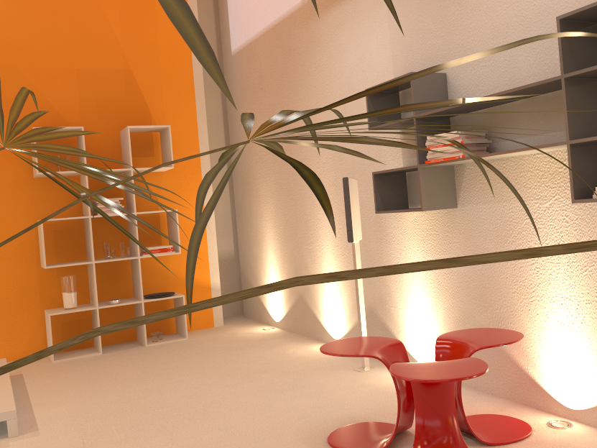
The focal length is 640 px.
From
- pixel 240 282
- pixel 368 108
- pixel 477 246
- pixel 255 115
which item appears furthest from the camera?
pixel 240 282

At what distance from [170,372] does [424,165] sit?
2497mm

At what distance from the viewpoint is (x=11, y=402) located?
3.75 meters

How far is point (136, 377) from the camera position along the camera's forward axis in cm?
469

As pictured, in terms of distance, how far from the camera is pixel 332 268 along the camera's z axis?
510cm

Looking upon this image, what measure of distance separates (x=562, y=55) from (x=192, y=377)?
3.21 metres

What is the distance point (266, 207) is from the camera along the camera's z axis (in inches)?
244

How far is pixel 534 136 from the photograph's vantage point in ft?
10.3

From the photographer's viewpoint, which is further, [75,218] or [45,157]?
[75,218]

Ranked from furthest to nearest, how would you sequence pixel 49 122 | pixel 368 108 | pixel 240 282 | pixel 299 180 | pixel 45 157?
pixel 240 282, pixel 49 122, pixel 299 180, pixel 368 108, pixel 45 157

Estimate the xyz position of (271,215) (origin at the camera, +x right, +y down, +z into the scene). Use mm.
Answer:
(-253, -83, 6084)

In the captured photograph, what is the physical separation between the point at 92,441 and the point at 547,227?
2.59 meters

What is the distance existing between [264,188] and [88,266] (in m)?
1.79

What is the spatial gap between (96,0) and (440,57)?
149 inches

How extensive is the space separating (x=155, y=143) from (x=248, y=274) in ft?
5.44

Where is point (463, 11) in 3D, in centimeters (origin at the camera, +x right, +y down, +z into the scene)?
(92, -118, 350)

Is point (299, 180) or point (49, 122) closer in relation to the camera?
point (299, 180)

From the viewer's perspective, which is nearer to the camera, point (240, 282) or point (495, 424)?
point (495, 424)

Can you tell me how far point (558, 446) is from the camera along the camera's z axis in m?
2.79

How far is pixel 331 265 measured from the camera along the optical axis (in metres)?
5.12

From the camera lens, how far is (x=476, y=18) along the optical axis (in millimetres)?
3411

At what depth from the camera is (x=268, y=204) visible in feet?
20.1

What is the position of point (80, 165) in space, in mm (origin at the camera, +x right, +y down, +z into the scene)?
(-617, -167, 1808)
